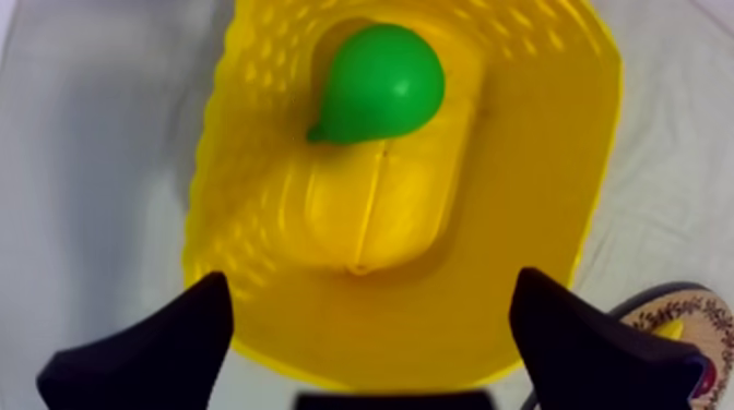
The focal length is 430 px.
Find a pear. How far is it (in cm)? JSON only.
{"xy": [382, 85], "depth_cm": 21.0}
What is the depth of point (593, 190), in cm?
19.1
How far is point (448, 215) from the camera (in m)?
0.300
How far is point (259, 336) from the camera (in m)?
0.195
